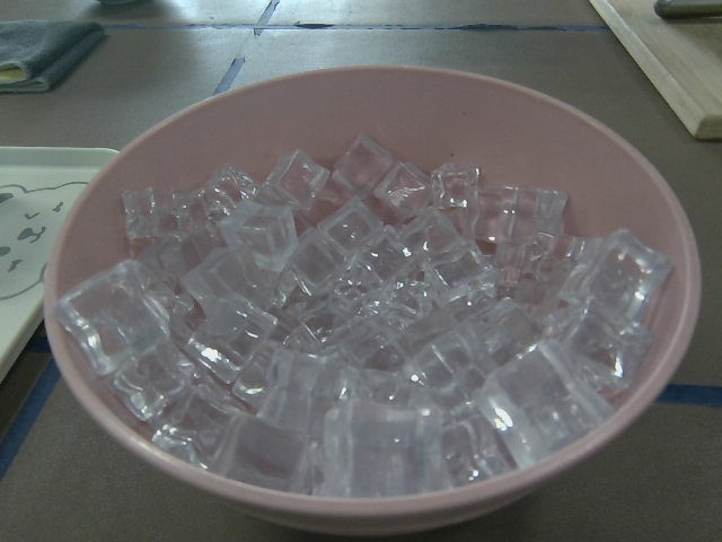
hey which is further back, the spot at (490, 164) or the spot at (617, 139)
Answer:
the spot at (490, 164)
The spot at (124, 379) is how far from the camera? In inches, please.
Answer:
5.6 in
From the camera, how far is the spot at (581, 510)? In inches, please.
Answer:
7.7 in
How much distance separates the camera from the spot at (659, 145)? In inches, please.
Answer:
14.1 in
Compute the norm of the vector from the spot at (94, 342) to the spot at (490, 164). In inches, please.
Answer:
7.1 in
